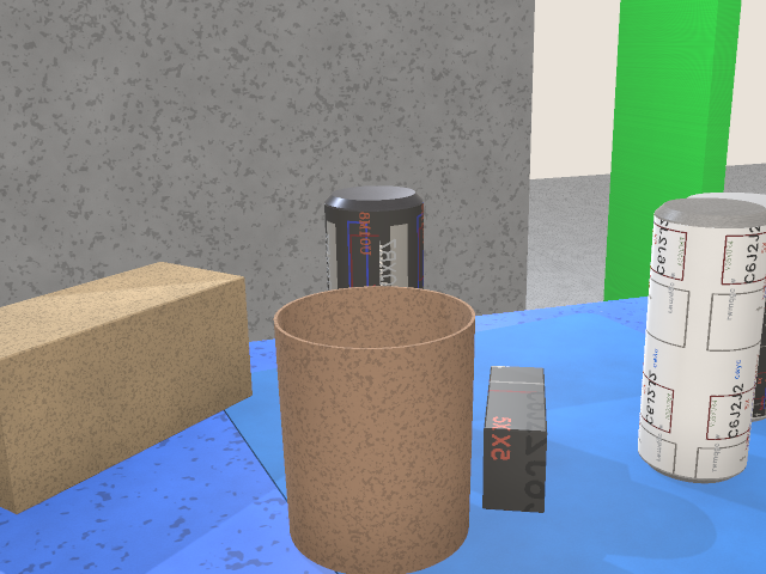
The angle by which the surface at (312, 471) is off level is 89 deg.
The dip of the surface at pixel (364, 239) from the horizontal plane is 90 deg.
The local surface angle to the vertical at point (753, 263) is 0 deg.
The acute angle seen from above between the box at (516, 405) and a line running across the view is 81 deg.
